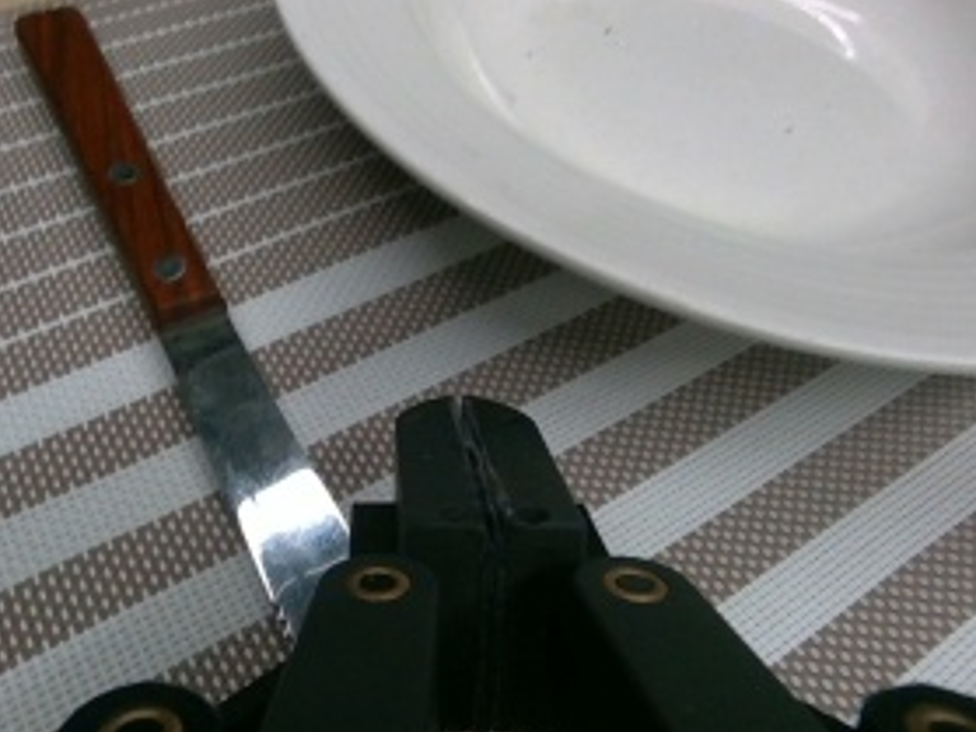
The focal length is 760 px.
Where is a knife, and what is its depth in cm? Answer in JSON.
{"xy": [274, 492], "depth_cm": 12.2}
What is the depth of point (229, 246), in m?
0.152
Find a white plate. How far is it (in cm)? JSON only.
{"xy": [827, 166], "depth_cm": 16.4}
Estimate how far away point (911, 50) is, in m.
0.185
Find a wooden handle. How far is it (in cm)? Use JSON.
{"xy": [64, 54], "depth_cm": 16.6}
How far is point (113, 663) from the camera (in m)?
0.109
